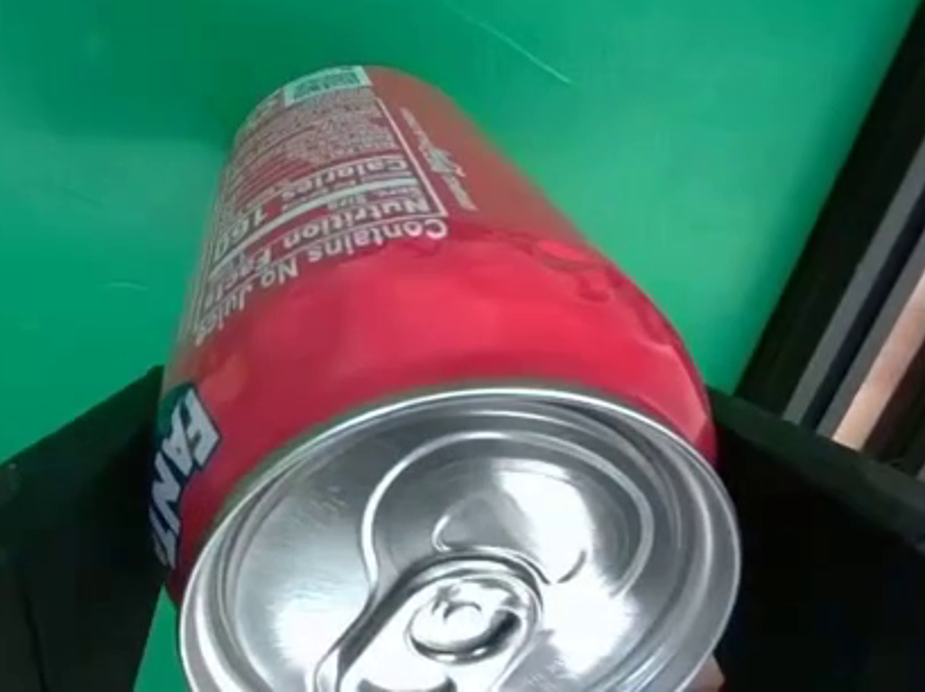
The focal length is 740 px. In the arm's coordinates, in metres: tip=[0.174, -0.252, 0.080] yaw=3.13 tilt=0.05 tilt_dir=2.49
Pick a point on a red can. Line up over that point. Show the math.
Red can: pixel (446, 410)
Going straight down, the gripper lands at: (429, 405)
Gap right in the image ~ -0.004 m
Gap up in the image ~ 0.024 m
Image right, in the arm's axes = (cos(yaw), sin(yaw)) = (cos(3.13), sin(3.13)) = (-1.000, 0.012)
Image up, in the arm's axes = (-sin(yaw), cos(yaw)) = (-0.012, -1.000)
Move = gap right * image right + gap up * image up = -0.004 * (-1.000, 0.012) + 0.024 * (-0.012, -1.000) = (0.004, -0.024) m
Target = tip + move = (0.174, -0.252) + (0.004, -0.024) = (0.178, -0.276) m
Distance to move = sqrt(0.004**2 + (-0.024)**2) = 0.024 m
Lined up before moving (within 0.02 m)? 0.024 >= 0.02, so no
